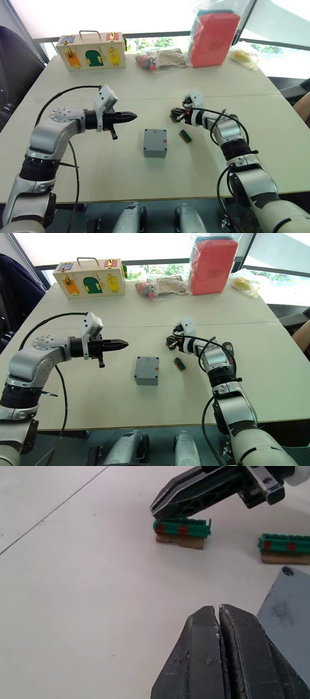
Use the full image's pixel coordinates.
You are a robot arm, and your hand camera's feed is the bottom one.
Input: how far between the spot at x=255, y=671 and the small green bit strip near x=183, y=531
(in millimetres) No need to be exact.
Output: 217 millimetres
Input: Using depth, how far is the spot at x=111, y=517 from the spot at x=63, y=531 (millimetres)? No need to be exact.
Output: 44 millimetres
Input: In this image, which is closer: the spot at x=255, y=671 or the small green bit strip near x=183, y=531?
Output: the spot at x=255, y=671
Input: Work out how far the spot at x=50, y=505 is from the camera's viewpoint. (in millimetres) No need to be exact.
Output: 310 millimetres
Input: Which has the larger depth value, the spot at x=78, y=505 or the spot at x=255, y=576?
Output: the spot at x=78, y=505
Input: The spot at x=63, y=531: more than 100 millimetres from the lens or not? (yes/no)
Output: yes
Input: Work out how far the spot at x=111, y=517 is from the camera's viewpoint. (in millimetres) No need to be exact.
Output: 298 millimetres
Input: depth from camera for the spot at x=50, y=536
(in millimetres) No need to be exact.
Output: 285 millimetres
